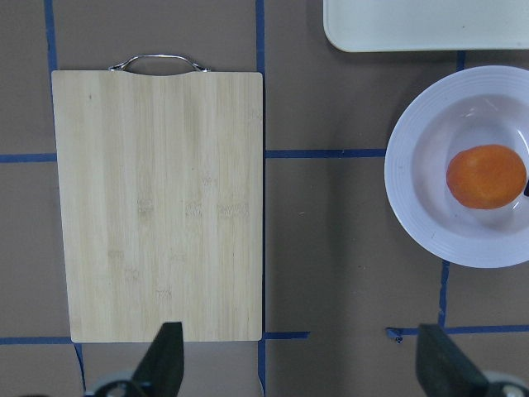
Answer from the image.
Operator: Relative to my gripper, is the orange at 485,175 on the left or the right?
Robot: right
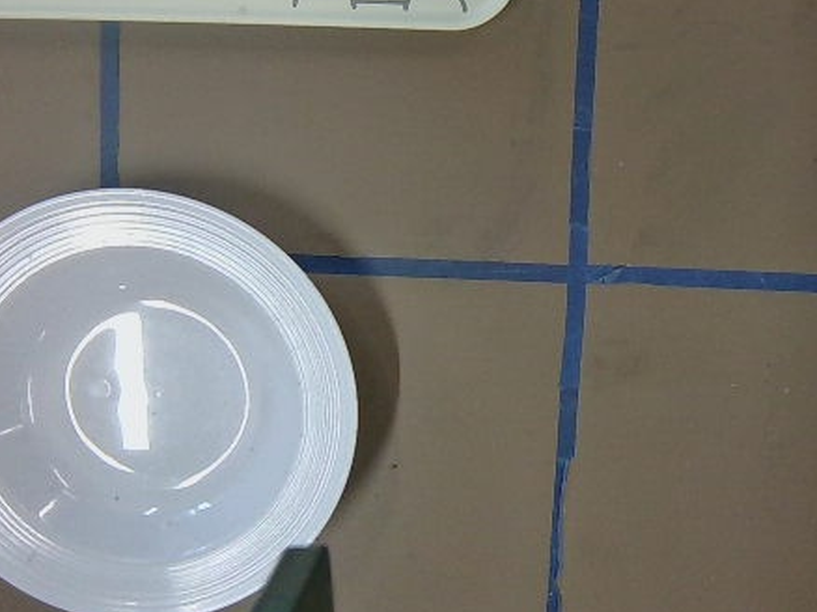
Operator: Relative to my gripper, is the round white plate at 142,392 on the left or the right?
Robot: left
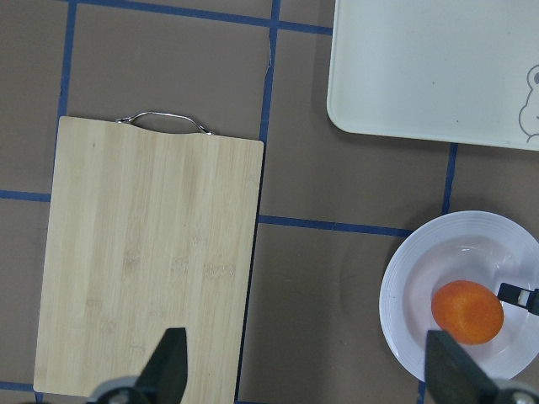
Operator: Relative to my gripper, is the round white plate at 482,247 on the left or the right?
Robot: right
